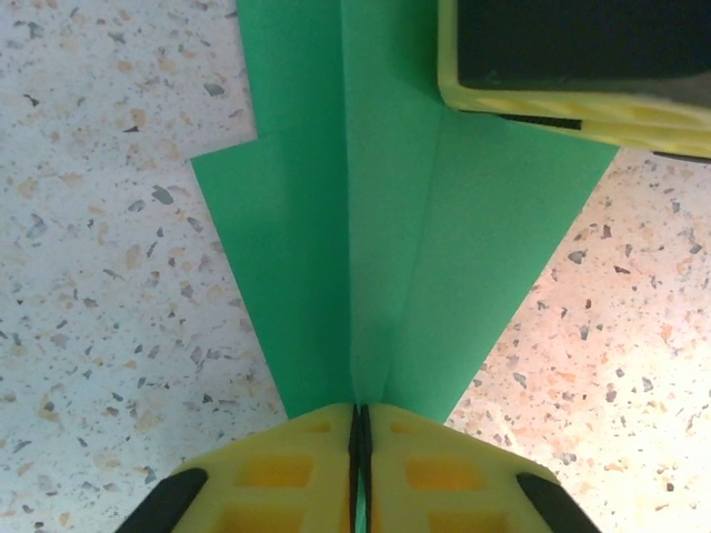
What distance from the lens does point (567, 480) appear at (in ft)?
0.337

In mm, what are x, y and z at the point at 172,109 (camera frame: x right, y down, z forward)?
(-41, -35, 96)

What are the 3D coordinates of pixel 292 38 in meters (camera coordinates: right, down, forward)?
(-0.014, -0.052, 0.098)

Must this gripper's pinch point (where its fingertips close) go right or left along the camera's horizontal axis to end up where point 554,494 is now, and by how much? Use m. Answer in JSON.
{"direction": "right", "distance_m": 0.026}

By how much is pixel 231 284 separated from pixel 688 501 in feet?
0.401

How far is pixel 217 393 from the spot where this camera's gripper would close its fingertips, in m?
0.032

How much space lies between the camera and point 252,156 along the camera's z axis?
9.7 centimetres

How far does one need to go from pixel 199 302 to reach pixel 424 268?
0.169ft

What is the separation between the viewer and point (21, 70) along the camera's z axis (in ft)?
0.304

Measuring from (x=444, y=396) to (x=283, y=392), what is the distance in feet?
0.122

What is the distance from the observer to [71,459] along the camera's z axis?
0.301ft

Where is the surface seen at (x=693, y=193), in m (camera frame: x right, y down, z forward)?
(0.085, -0.018, 0.108)

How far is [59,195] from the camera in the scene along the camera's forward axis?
0.093m

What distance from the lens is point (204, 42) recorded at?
0.317ft

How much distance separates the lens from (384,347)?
0.101 m

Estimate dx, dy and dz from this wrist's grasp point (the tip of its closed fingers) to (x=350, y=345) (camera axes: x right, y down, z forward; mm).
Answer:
(-2, -16, 7)

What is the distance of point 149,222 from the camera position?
3.72 inches

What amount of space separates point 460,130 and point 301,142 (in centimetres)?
3.7

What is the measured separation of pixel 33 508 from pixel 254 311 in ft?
0.203

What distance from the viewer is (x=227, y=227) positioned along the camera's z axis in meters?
0.096

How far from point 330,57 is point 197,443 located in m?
0.092
